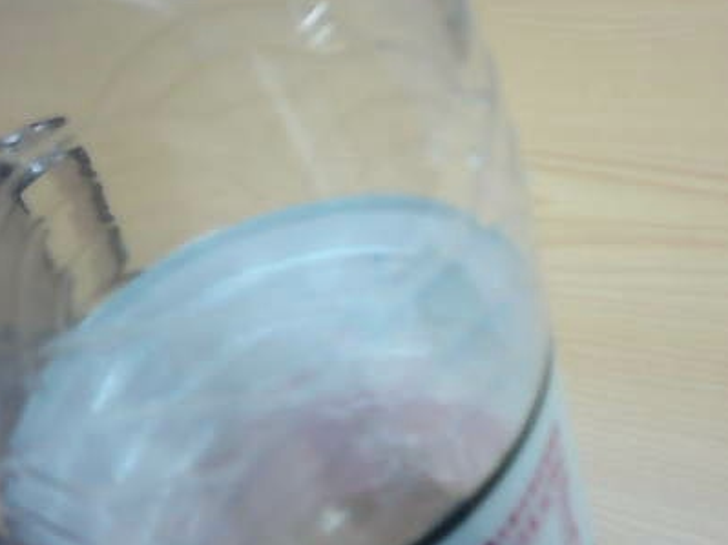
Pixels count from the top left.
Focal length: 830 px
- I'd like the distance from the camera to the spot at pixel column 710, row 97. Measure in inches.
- Depth: 14.2in.
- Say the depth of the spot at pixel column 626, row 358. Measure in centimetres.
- Around 25.6cm.
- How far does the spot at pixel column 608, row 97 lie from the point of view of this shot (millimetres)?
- 378mm from the camera.
